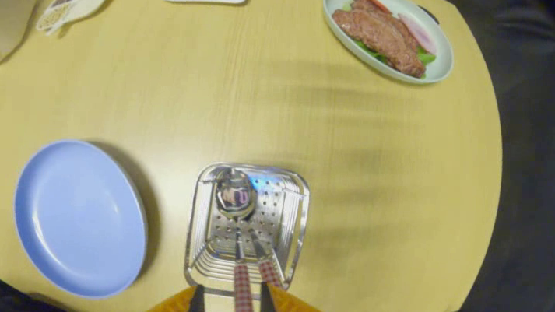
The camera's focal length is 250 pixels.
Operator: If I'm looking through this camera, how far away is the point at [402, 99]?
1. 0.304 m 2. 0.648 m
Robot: 1. 0.304 m
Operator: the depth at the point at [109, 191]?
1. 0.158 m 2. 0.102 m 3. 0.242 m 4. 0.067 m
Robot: 3. 0.242 m
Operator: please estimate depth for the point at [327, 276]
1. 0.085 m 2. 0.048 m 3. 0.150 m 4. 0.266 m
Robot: 4. 0.266 m
